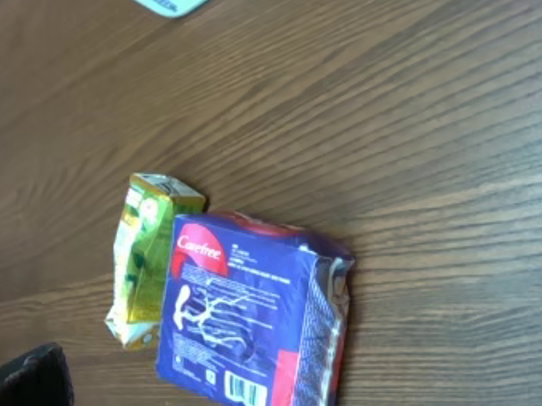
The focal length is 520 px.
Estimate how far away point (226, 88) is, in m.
0.427
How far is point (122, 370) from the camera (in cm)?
47.4
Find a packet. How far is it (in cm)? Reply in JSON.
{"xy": [160, 199], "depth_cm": 40.0}
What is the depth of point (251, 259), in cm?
32.3
